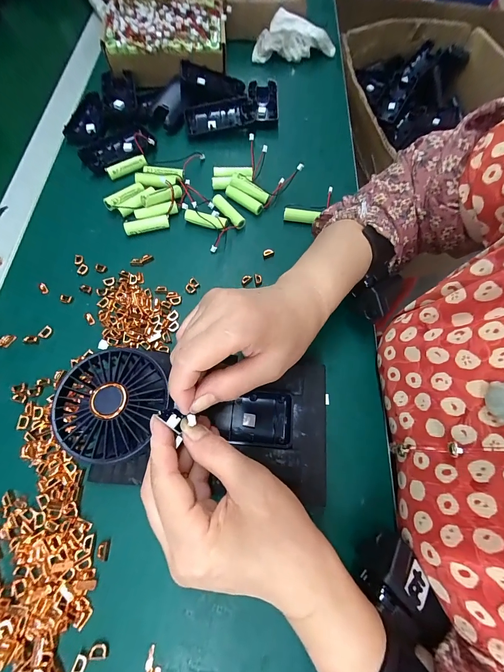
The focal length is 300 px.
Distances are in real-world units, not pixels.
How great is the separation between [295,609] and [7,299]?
0.373 m

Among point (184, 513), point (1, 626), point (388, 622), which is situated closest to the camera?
point (184, 513)

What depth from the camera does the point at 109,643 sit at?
0.213m

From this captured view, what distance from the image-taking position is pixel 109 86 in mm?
447

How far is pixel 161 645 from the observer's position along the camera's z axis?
0.214m

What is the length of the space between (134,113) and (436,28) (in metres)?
0.616

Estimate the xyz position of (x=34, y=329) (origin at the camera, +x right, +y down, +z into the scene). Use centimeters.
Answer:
(-22.2, -0.6, 30.5)

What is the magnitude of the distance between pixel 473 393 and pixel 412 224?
6.57 inches

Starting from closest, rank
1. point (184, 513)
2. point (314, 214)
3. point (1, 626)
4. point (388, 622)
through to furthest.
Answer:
1. point (184, 513)
2. point (388, 622)
3. point (1, 626)
4. point (314, 214)

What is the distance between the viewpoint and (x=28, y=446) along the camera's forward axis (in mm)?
258

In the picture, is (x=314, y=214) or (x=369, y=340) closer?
(x=369, y=340)

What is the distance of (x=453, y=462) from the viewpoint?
20.7cm

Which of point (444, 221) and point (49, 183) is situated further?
point (49, 183)

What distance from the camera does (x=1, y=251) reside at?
0.340 m

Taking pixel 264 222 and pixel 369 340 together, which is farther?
pixel 264 222

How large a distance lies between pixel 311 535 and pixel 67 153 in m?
0.502

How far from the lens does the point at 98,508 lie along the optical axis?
24.4cm

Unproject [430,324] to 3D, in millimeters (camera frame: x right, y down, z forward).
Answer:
(145, -9, 245)

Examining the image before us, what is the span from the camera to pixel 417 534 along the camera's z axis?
0.209 m

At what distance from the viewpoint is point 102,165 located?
39.4 centimetres

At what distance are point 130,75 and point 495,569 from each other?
656 mm

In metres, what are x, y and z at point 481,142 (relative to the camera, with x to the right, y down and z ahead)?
(0.189, -0.159, 0.247)

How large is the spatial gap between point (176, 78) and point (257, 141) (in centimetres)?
15.2
